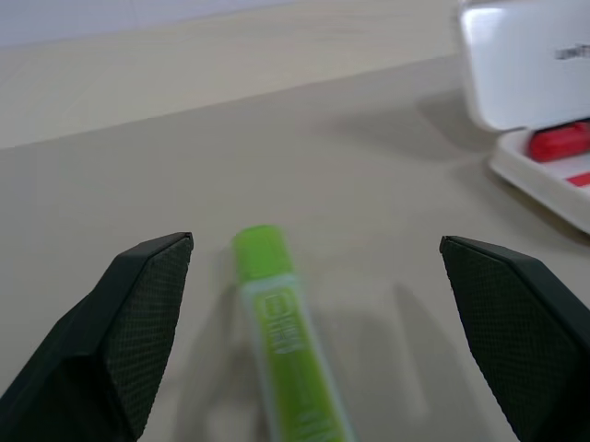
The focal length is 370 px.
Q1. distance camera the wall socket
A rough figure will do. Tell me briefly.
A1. The camera can't see the wall socket from here.

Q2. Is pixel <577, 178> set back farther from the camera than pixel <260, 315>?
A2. yes

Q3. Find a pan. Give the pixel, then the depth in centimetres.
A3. There isn't a pan in this view.

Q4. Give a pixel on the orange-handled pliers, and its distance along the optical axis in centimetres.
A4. I don't see the orange-handled pliers anywhere in the frame.

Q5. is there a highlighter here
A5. yes

